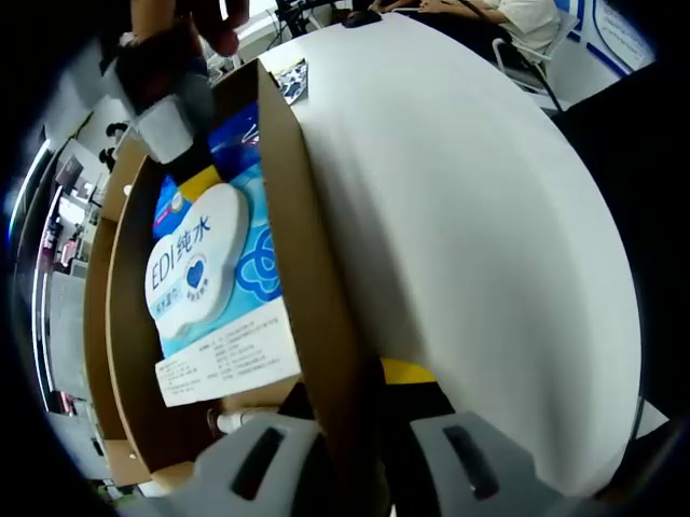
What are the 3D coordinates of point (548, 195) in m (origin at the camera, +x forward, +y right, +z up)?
(0.124, 0.145, 0.050)

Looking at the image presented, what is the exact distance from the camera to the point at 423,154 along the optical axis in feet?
0.52

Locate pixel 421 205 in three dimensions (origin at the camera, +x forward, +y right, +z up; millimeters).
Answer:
(147, 41, 37)

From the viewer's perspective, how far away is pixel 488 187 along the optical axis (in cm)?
13.8

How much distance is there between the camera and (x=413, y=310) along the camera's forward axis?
0.13 meters

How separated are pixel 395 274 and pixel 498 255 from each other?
69mm

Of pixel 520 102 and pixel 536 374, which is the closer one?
pixel 536 374

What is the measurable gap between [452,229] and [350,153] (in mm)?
104

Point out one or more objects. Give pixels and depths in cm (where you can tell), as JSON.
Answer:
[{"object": "EDI pack", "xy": [199, 269], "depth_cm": 10.0}, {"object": "seated person", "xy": [518, 16]}, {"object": "dark-blue pack", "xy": [235, 135]}]

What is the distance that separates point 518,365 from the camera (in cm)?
10.3

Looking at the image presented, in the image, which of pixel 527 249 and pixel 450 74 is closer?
pixel 527 249

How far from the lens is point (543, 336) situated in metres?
0.10

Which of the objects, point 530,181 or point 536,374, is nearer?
point 536,374

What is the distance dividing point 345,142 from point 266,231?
4.83 inches

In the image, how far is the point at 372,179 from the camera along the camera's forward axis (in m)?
0.16

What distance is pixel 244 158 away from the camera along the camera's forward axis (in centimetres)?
12.3

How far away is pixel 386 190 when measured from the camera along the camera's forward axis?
157mm

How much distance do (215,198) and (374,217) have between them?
4.09 inches
